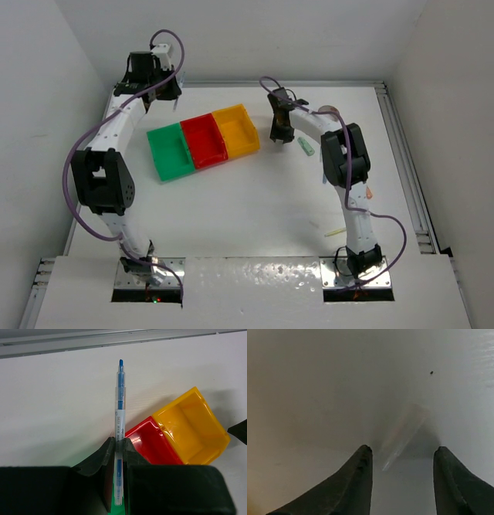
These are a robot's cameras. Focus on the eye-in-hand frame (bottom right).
Is the spot at <345, 352> less than 0.3 meters away from where the picture was taken? Write 1 for yes and 0 for no.
=> 1
For this image, determine the depth of the spot at <434, 392>. [meters]
=> 0.138 meters.
Tell me how far into the scene the spot at <402, 428> sits, measured from the camera. [meters]
=> 0.148 meters.
